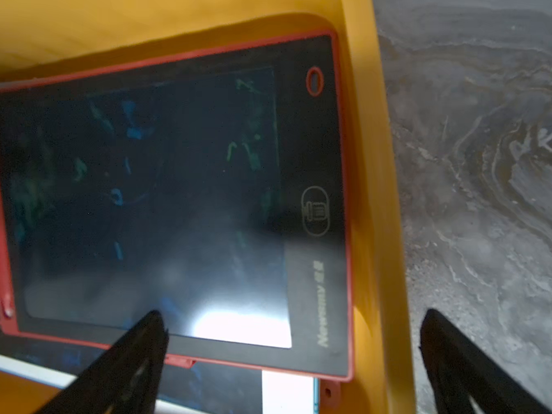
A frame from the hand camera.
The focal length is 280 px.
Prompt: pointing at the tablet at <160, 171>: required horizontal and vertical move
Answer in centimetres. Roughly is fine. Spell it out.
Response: Seven centimetres left; three centimetres up

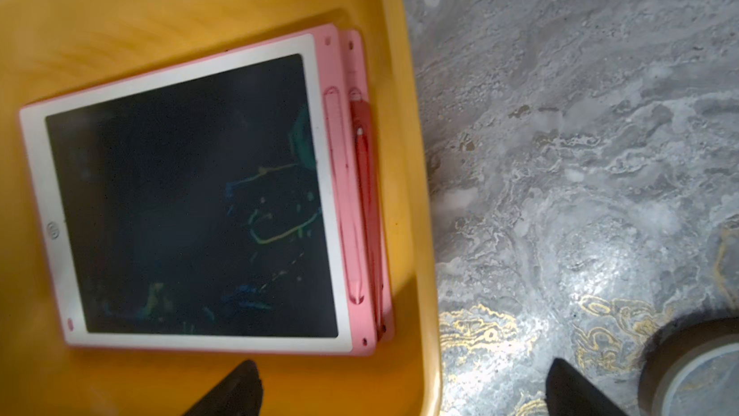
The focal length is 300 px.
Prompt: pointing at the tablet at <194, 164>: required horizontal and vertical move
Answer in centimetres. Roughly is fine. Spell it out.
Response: Fourteen centimetres left; two centimetres up

